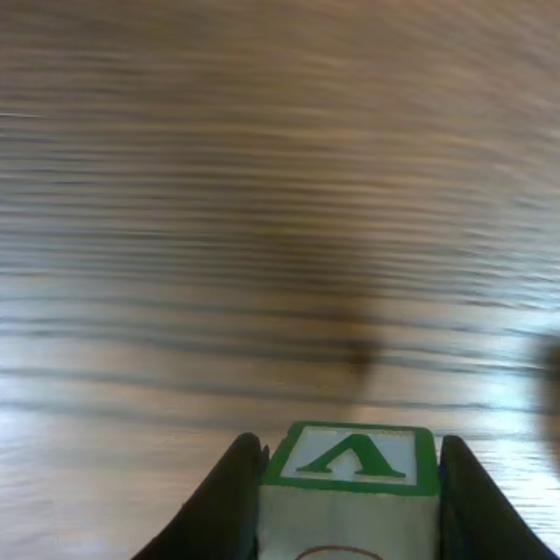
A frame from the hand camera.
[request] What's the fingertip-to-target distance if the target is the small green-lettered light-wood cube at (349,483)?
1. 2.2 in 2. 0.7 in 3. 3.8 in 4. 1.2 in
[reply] 2.
